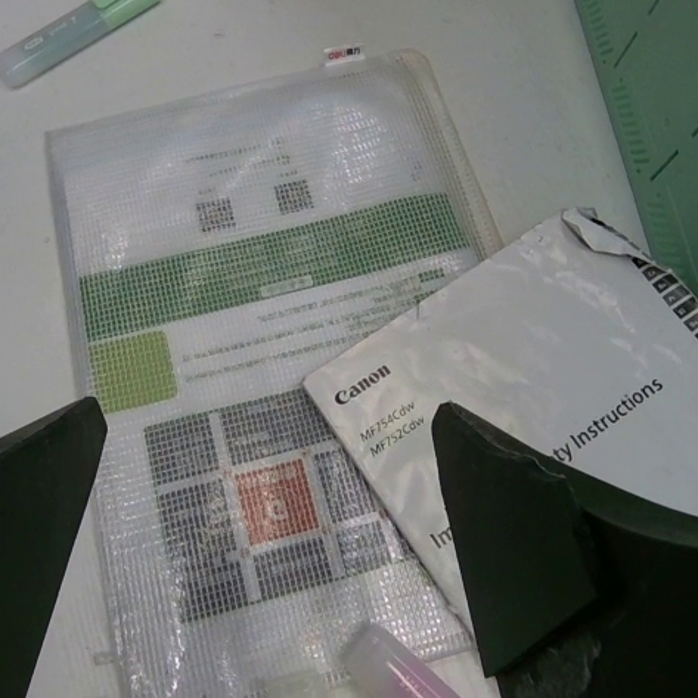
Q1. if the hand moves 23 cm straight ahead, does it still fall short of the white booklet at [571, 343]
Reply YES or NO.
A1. NO.

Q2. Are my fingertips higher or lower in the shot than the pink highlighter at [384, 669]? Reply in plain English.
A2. The fingertips are higher in the shot.

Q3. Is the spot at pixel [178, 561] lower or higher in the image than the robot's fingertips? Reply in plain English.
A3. In the image, the spot at pixel [178, 561] appears lower than the robot's fingertips.

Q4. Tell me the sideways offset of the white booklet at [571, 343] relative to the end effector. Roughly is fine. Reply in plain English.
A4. Measured left/right from the fingertips, the white booklet at [571, 343] sits 14 cm to the right.

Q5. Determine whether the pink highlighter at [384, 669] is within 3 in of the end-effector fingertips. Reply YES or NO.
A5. NO.

